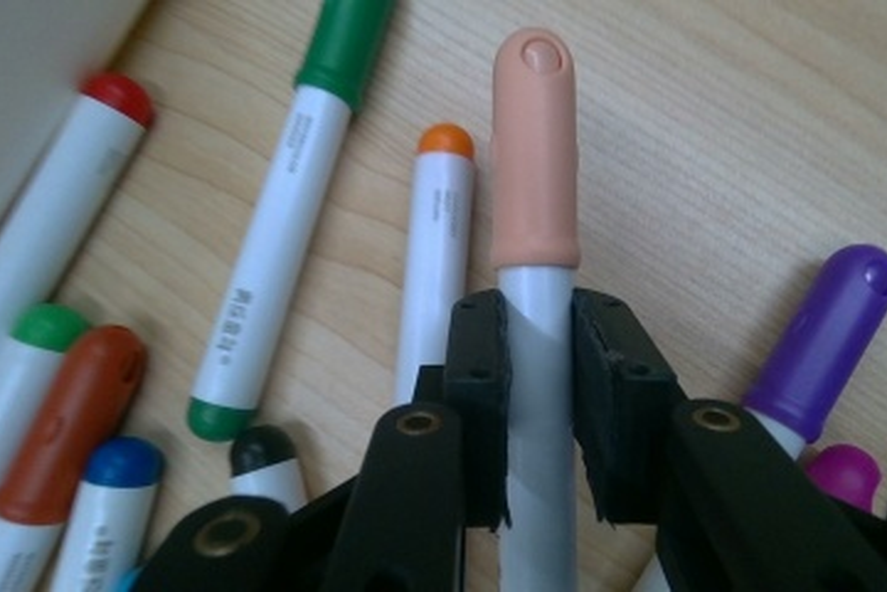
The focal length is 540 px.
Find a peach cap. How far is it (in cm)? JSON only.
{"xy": [535, 149], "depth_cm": 9.4}
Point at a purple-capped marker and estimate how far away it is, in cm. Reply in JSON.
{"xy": [826, 334], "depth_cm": 11.5}
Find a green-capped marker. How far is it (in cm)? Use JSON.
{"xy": [284, 233], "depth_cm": 13.0}
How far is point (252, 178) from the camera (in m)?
0.15
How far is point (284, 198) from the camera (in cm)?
13.0
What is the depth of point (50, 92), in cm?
12.9
